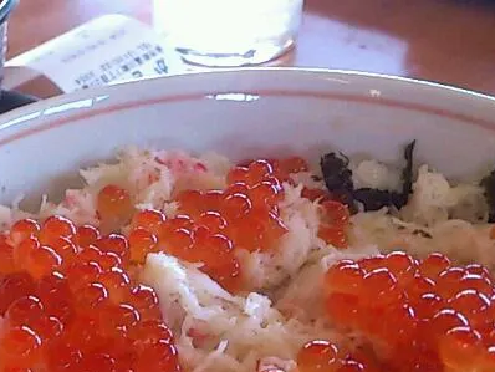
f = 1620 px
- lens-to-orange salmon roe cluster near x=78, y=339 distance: 31cm
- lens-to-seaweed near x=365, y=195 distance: 36cm
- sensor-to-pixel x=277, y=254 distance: 34cm
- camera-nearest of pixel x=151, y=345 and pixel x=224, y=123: pixel x=151, y=345
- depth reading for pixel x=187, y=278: 32cm
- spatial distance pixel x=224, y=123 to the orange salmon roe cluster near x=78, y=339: 8cm
